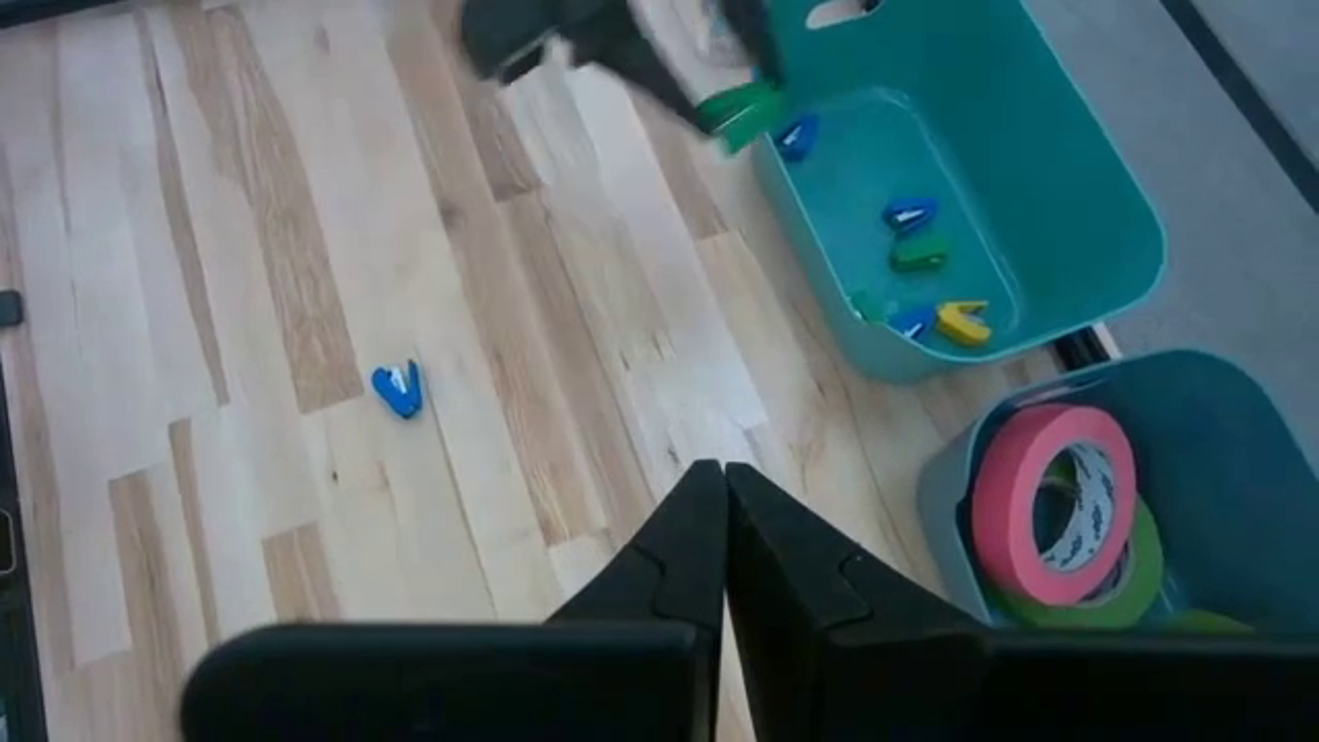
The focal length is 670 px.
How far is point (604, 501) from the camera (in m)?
0.458
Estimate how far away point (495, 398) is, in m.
0.475
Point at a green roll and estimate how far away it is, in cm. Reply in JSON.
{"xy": [1124, 596], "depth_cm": 42.4}
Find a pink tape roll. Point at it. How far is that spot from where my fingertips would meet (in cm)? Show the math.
Where the fingertips would meet: pixel (730, 490), depth ≈ 10.9 cm
Pink tape roll: pixel (1056, 576), depth ≈ 39.6 cm
Forward = object depth - fingertip depth = 39.6 - 10.9 = 28.7 cm
Right of the fingertips ≈ 22.2 cm
Down from the fingertips ≈ 10.1 cm
Straight-line distance = √(forward² + right² + down²) = √(28.7² + 22.2² + 10.1²) = 37.7 cm
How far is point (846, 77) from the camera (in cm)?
53.6
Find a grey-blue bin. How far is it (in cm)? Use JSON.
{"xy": [1225, 475], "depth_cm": 39.9}
